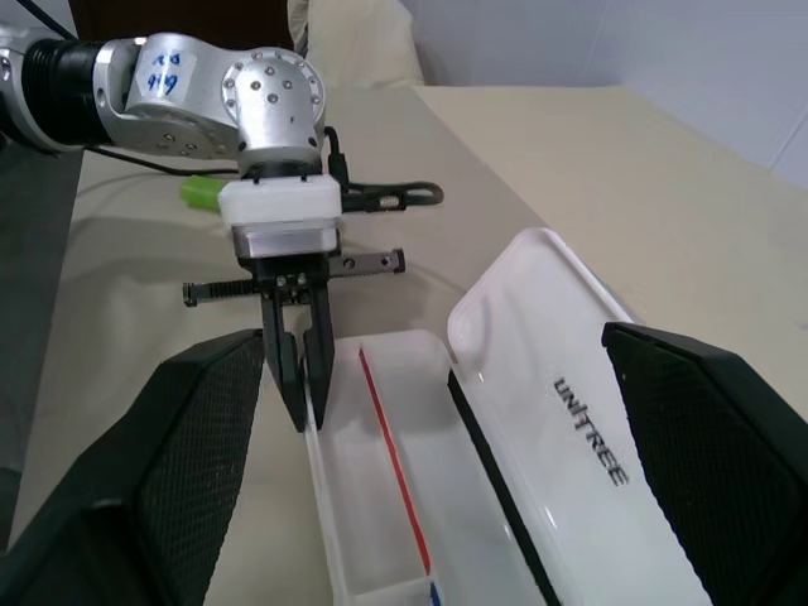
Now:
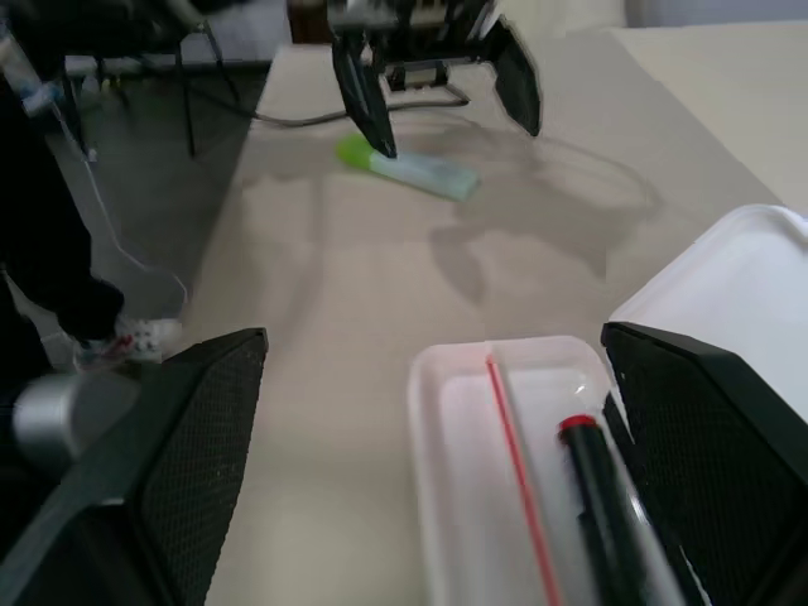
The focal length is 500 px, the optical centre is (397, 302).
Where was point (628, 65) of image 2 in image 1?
[428, 116]
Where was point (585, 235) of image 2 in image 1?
[410, 255]
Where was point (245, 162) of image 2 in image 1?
[82, 202]
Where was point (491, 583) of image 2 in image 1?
[374, 529]
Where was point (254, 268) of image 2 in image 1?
[112, 304]
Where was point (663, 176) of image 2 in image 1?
[464, 205]
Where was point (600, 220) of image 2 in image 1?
[421, 242]
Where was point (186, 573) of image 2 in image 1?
on the gripper
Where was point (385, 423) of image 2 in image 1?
[267, 424]
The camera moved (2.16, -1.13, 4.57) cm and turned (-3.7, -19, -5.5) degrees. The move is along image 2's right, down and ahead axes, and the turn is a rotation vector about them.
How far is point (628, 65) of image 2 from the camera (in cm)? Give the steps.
In image 1: (428, 116)
Lens distortion: small
With the camera's turn undone = (428, 116) rotated by (3.7, 19, 5.5) degrees = (630, 72)
Disparity in y = 72 - 65 = 7 px, too small to triangulate
Depth ~ 50.4 cm
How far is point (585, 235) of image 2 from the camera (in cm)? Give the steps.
In image 1: (410, 255)
Lens distortion: small
With the camera's turn undone = (410, 255) rotated by (3.7, 19, 5.5) degrees = (591, 228)
Disparity in y = 228 - 235 = -7 px, too small to triangulate
Depth ~ 32.2 cm
